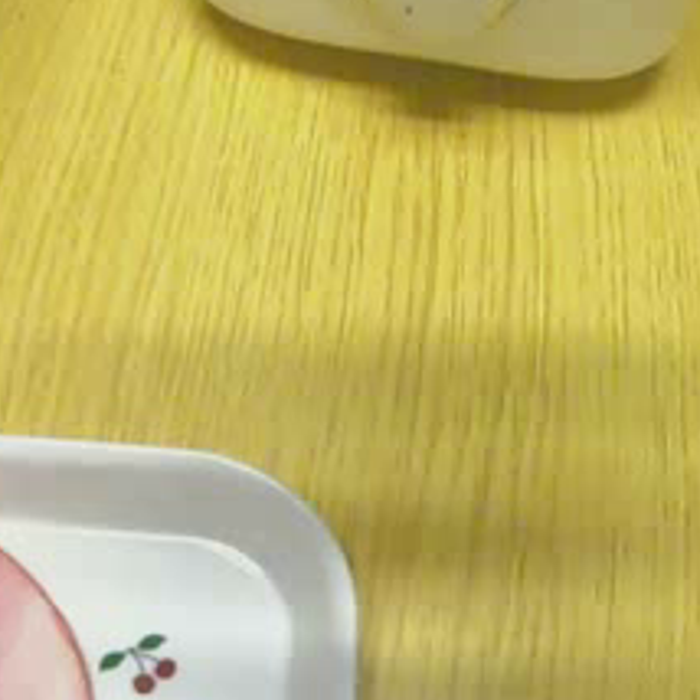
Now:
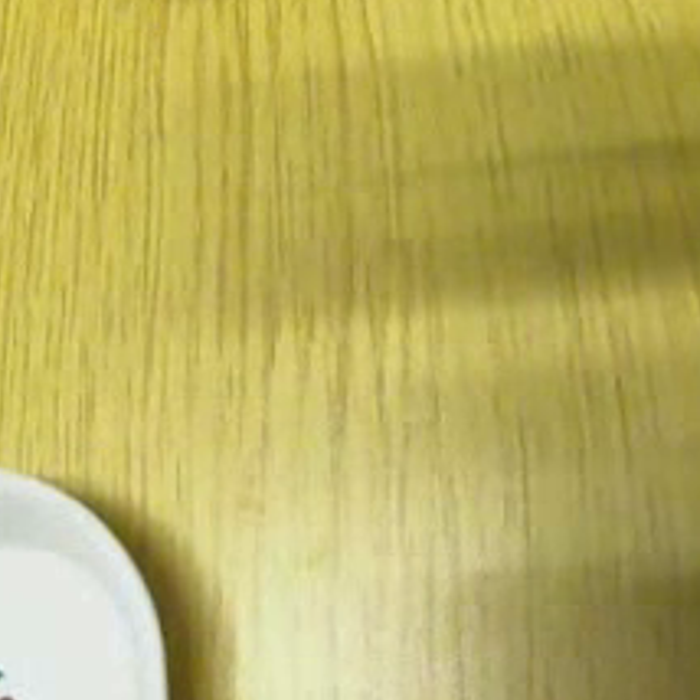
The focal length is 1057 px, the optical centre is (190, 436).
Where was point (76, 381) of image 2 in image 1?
[266, 434]
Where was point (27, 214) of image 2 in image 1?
[236, 286]
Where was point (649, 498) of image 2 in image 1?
[689, 602]
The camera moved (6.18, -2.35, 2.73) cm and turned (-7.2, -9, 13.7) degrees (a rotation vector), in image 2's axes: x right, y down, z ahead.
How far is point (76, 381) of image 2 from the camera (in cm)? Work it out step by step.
Match in image 1: (266, 434)
Lens distortion: too large to triangulate
Depth by eye ≈ 17.6 cm
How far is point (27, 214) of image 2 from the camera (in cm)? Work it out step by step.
Match in image 1: (236, 286)
Lens distortion: too large to triangulate
Depth by eye ≈ 18.9 cm
